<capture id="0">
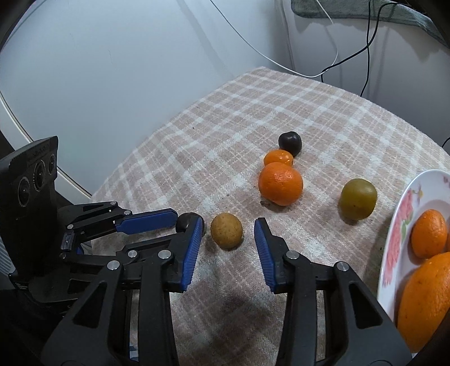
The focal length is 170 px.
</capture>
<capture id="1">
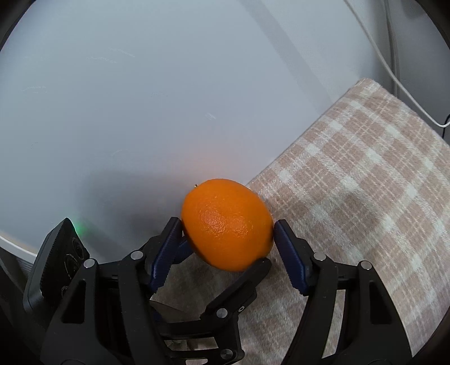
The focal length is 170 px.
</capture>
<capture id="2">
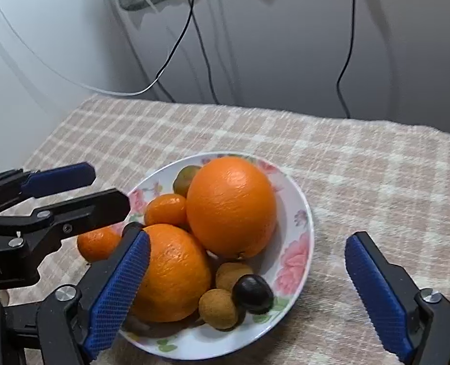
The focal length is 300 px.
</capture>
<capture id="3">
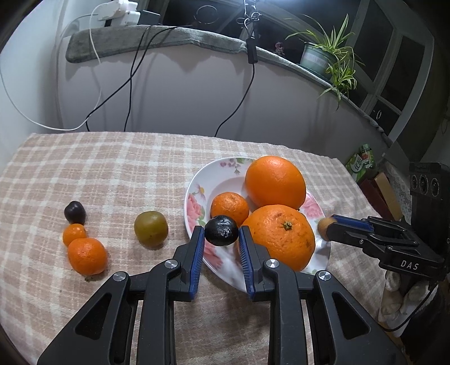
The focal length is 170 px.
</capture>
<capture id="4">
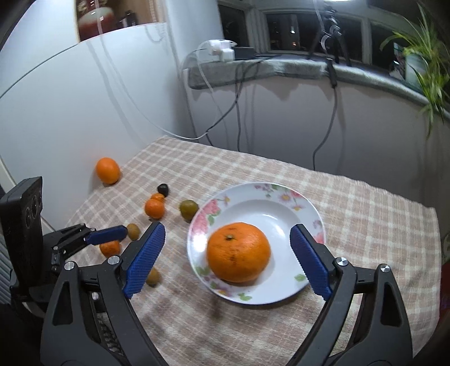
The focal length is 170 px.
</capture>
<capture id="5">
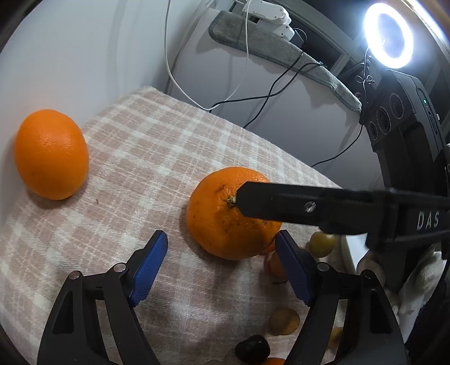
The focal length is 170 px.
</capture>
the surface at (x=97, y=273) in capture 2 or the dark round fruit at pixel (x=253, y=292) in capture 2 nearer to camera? Pretty sure it's the surface at (x=97, y=273) in capture 2.
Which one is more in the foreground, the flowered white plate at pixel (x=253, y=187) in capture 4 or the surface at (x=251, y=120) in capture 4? Looks like the flowered white plate at pixel (x=253, y=187) in capture 4.
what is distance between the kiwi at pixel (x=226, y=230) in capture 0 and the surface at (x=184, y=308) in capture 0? Best guess: 79 millimetres.
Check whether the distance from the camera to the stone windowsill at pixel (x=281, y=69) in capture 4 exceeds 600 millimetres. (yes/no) no
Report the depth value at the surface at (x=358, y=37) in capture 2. The depth is 351 millimetres.
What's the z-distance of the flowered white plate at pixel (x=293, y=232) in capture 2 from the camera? Estimated at 205 millimetres.
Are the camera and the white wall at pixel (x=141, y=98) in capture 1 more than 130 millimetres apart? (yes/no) no
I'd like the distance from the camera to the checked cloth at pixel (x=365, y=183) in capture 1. Approximately 109 millimetres.
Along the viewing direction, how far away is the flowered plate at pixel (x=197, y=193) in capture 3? I'd estimate 174 millimetres.
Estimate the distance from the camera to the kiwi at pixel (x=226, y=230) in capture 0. The depth is 124 millimetres.
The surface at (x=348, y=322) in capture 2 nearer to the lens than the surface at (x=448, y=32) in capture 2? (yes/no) yes
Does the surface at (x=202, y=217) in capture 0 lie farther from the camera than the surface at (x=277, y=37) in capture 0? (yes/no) no
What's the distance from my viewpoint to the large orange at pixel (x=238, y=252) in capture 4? The camera is 162 millimetres from the large orange at pixel (x=238, y=252) in capture 4.
